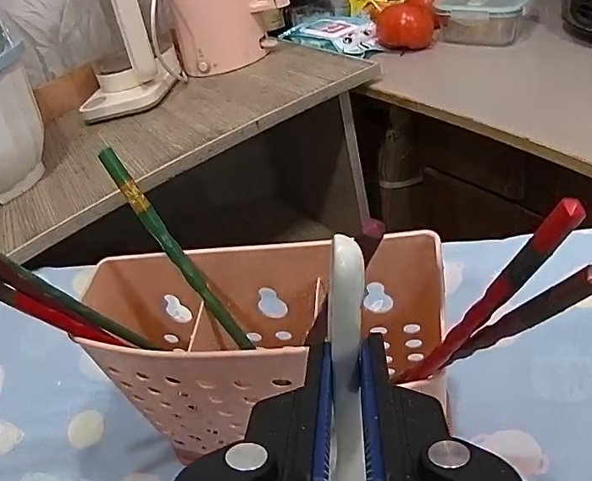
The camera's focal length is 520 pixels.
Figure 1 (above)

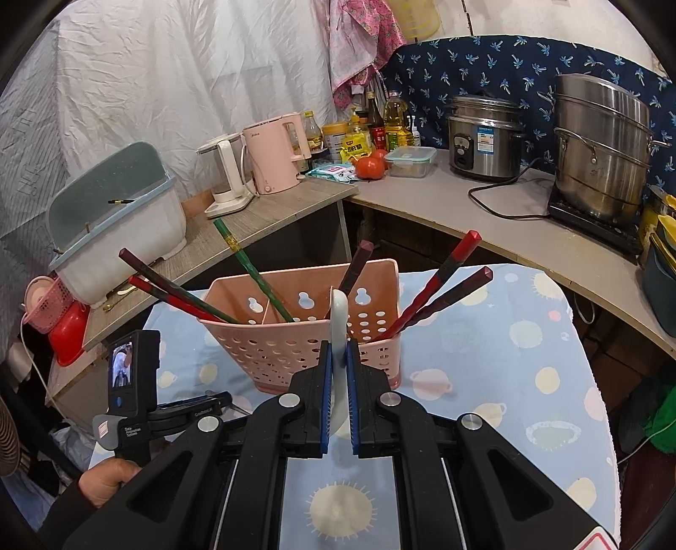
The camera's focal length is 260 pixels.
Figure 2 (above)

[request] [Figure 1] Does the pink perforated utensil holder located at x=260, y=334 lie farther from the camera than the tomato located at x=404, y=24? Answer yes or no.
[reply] No.
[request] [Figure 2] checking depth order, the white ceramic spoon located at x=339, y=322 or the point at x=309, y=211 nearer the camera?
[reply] The white ceramic spoon located at x=339, y=322.
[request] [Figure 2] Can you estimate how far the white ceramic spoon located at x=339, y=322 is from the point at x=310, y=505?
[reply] 22.6 centimetres.
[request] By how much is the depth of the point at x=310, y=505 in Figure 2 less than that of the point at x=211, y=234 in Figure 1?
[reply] 85.8 centimetres.
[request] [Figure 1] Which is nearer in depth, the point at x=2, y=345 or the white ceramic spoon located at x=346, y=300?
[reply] The white ceramic spoon located at x=346, y=300.
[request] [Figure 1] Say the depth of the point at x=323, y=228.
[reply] 99.9 centimetres.
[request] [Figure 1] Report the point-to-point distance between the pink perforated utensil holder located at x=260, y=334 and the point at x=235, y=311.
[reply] 2.4 centimetres.
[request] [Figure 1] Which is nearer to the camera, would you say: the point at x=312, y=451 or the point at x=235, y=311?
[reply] The point at x=312, y=451.
